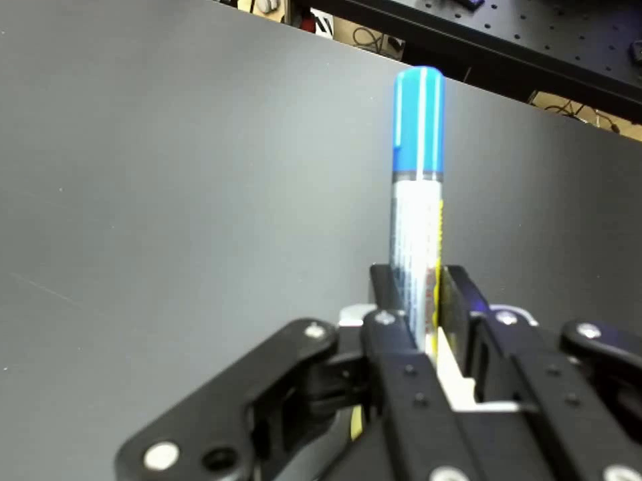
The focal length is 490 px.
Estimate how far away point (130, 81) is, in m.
0.41
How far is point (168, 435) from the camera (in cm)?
8.6
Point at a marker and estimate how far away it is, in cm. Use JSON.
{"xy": [417, 214], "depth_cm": 16.4}
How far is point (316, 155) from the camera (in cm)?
39.7
